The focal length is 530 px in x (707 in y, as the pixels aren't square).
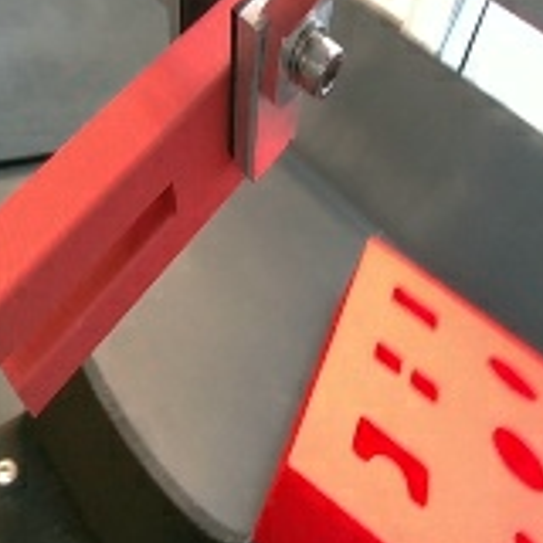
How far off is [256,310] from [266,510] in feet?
0.51

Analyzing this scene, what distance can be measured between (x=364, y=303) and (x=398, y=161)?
234 millimetres

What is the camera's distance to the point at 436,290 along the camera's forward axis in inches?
17.42

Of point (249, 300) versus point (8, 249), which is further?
point (249, 300)

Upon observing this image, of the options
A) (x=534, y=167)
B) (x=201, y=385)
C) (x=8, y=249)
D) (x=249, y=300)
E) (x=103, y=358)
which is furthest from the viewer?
(x=534, y=167)

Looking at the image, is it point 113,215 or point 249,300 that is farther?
point 249,300

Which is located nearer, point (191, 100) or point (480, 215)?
point (191, 100)

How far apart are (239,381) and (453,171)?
31.6 centimetres

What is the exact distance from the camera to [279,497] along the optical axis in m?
0.27

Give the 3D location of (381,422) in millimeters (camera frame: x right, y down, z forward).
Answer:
(60, 62, 307)

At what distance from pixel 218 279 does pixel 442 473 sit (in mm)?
190

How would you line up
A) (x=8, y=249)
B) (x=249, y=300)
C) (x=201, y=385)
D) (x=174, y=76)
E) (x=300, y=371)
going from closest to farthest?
1. (x=8, y=249)
2. (x=174, y=76)
3. (x=201, y=385)
4. (x=300, y=371)
5. (x=249, y=300)

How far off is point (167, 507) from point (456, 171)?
1.445ft

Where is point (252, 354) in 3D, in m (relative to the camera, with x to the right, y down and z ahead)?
(-0.014, 0.043, 0.378)

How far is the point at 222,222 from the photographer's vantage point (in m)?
0.47

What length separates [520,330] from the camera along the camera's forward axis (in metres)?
0.54

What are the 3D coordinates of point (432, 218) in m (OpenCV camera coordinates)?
(0.165, -0.042, 0.568)

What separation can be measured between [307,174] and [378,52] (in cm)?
12.6

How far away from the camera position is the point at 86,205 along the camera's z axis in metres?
0.11

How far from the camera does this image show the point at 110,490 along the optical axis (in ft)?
0.75

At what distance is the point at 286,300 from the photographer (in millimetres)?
438

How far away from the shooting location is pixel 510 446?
36.3 cm

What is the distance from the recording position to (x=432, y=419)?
33.1cm
